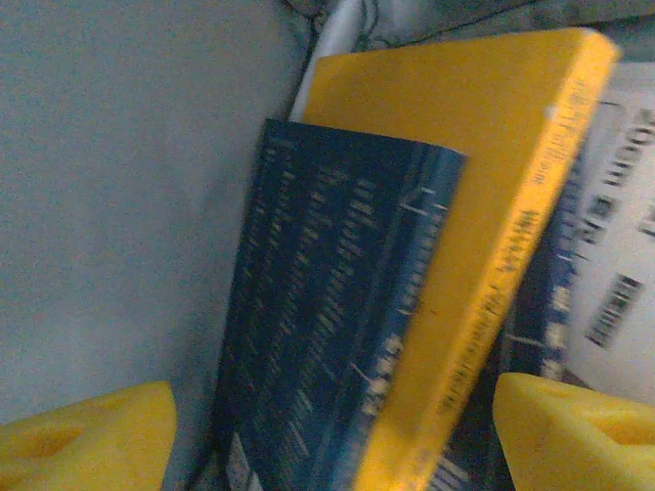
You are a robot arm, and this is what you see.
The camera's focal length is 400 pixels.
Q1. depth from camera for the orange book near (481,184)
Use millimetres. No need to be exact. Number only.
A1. 99

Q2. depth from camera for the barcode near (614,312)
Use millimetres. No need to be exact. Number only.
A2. 100

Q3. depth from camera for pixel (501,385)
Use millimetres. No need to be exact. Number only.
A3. 90

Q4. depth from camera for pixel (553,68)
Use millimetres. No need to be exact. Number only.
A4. 88

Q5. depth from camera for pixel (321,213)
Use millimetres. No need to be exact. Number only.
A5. 144

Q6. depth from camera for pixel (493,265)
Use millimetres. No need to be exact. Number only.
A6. 96

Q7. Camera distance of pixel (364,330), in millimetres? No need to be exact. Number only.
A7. 115

